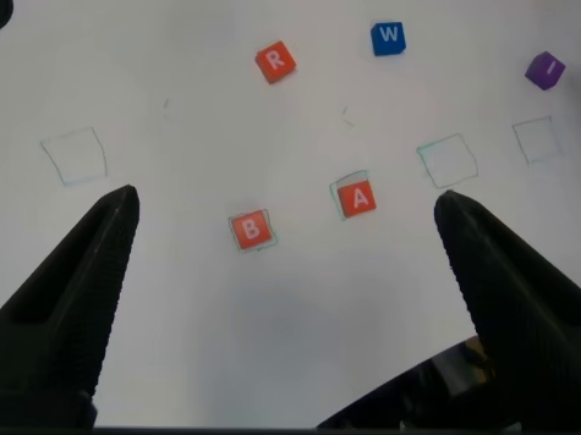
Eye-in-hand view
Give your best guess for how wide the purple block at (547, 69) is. Roughly 4 cm.
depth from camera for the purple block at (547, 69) 44 cm from the camera.
